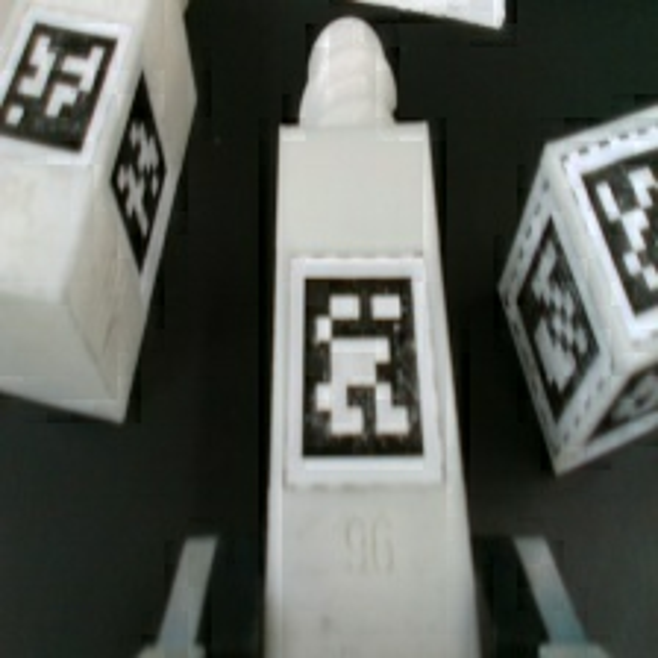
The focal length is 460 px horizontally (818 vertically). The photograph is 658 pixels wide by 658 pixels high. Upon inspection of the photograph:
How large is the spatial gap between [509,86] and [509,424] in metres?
0.065

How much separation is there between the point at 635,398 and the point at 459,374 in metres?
0.036

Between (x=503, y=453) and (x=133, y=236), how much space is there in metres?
0.090

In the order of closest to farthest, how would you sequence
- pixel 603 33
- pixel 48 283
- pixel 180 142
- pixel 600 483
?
pixel 48 283, pixel 600 483, pixel 180 142, pixel 603 33

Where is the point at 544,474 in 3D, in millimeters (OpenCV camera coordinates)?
(49, 20, 107)

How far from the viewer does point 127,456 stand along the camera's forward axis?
10.6cm

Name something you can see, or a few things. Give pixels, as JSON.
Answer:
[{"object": "peg-tipped chair leg", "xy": [359, 295]}]

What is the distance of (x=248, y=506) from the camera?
0.340 ft

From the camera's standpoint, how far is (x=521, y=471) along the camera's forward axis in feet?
0.352

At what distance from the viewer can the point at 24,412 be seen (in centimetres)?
10.8

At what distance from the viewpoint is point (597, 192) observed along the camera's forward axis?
9.3cm

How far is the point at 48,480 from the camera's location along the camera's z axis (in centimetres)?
10.4

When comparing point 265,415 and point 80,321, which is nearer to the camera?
point 80,321

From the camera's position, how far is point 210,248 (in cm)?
12.3

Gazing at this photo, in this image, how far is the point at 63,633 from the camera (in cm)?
9.5

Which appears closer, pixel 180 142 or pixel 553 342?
pixel 553 342

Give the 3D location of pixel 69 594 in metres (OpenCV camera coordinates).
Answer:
(-0.055, 0.032, 0.097)
